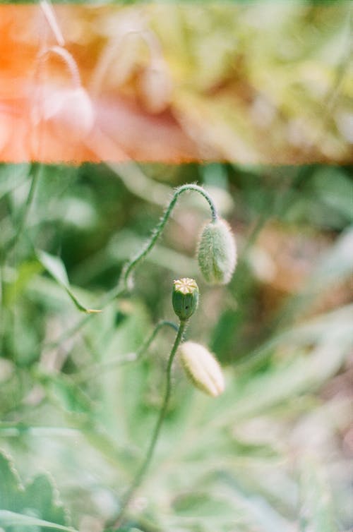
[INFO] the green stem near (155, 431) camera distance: 266 millimetres
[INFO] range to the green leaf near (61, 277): 273 millimetres
